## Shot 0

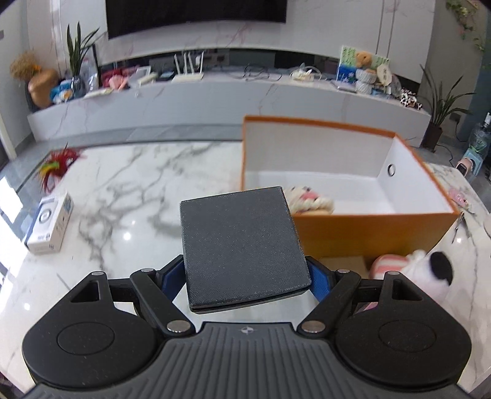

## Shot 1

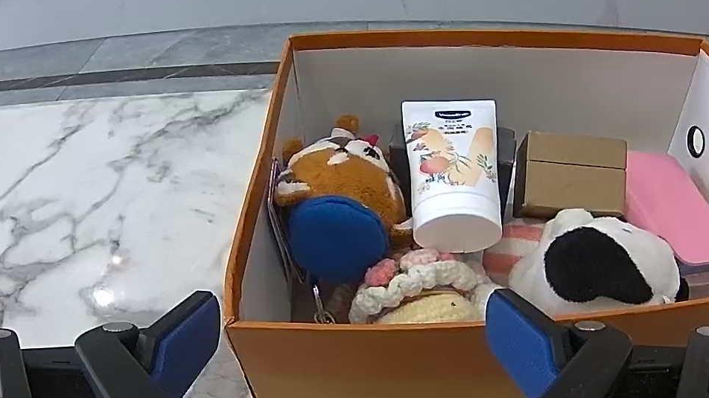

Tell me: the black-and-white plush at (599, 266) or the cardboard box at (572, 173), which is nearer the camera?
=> the black-and-white plush
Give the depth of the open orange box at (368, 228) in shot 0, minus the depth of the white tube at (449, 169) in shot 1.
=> -5.9 centimetres
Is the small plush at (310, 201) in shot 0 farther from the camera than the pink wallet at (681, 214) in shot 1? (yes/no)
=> no
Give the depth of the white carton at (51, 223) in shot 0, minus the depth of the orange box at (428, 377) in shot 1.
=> 7.5 centimetres
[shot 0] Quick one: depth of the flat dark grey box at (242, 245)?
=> 12.1 centimetres
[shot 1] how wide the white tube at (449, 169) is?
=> 4.4 centimetres
